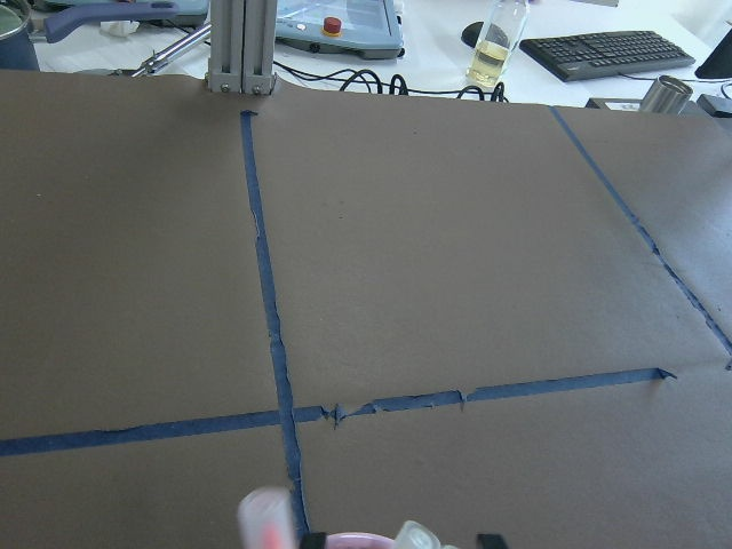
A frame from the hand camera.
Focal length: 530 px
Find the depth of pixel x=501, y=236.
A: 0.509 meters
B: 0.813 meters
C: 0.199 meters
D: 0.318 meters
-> A
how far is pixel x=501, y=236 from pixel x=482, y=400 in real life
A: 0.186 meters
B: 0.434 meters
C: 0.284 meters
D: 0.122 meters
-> A
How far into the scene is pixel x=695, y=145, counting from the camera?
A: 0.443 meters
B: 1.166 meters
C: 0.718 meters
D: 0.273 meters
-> C
